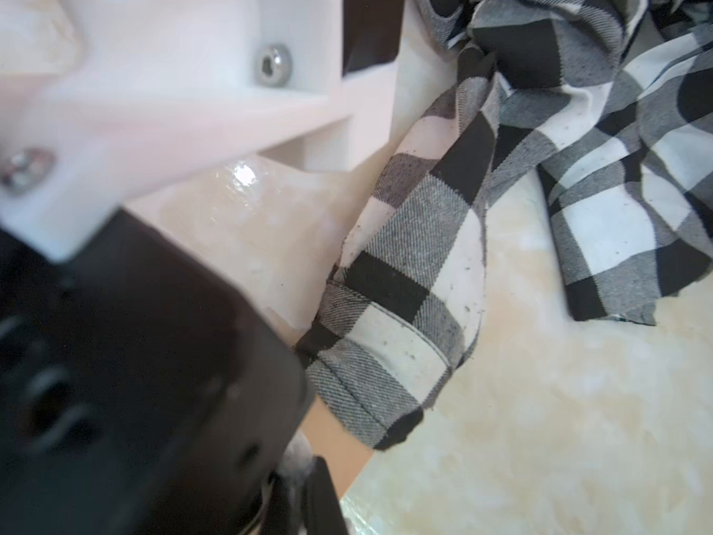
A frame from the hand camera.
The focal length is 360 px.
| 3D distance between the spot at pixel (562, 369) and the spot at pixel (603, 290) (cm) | 5 |
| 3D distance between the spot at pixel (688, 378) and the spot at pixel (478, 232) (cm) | 20 |
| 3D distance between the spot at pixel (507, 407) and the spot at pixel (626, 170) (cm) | 14 |
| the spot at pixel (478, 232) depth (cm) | 17 |
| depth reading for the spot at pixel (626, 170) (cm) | 24 |
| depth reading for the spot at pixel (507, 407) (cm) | 21 |
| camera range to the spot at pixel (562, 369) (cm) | 23 |
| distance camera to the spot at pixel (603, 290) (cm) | 24 |
